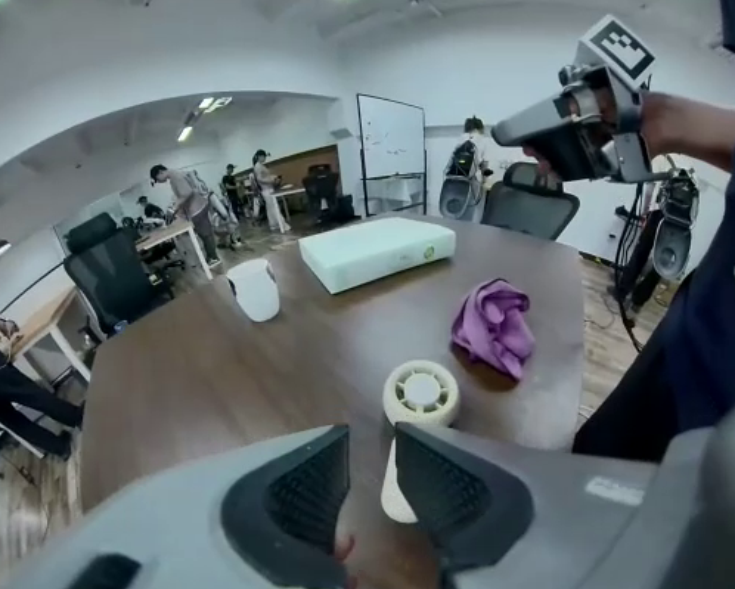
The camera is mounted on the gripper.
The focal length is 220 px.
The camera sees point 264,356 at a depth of 0.299 meters.
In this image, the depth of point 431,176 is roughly 3.026 meters.
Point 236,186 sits 4.453 meters from the camera.
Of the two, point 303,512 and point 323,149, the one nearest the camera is point 303,512.
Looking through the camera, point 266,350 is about 0.310 meters away.
